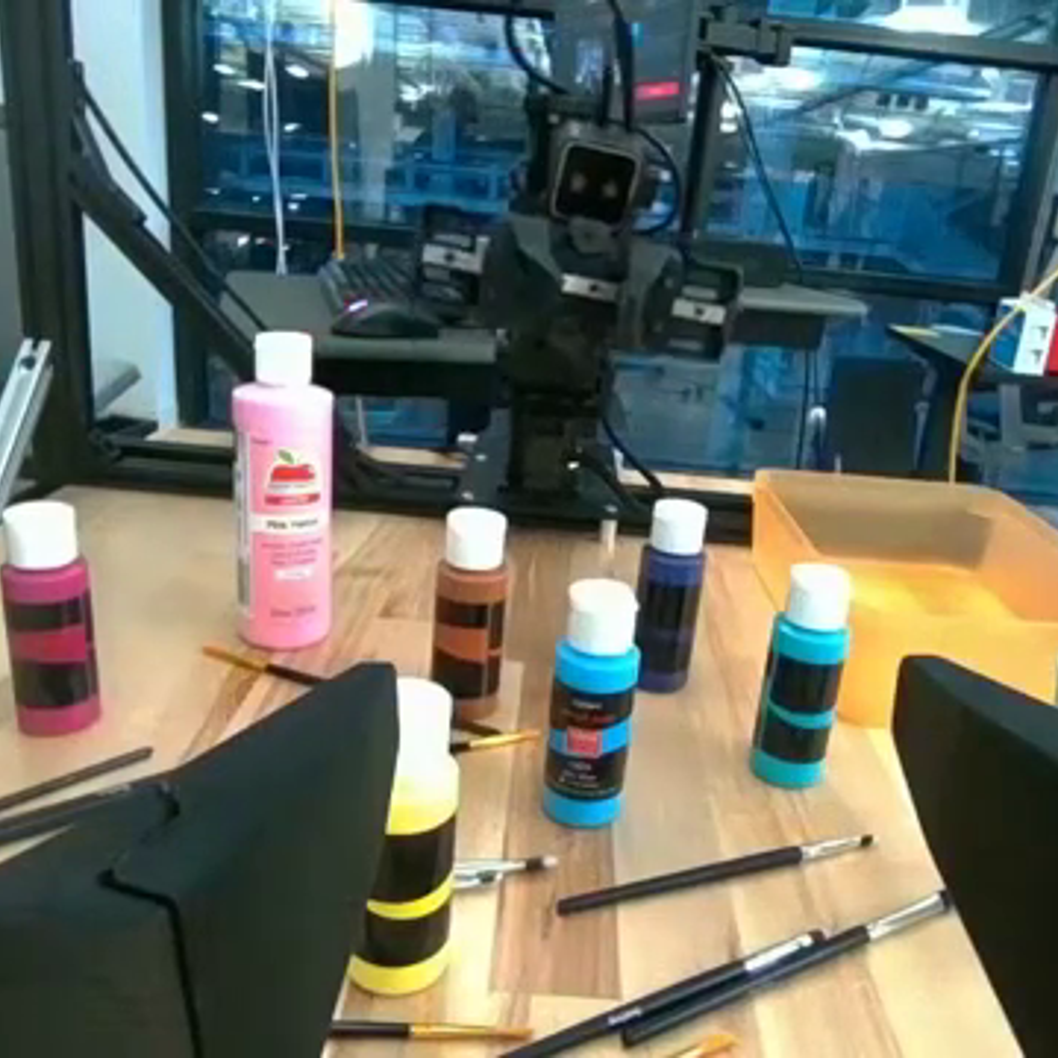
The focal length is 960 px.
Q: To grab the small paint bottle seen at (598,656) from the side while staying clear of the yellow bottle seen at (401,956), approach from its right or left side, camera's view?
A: Right.
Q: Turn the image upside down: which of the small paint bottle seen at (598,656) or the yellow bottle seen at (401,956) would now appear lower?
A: The small paint bottle.
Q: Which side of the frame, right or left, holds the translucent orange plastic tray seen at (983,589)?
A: Right.
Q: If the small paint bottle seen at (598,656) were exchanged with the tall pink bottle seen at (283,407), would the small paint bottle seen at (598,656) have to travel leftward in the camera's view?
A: Yes.
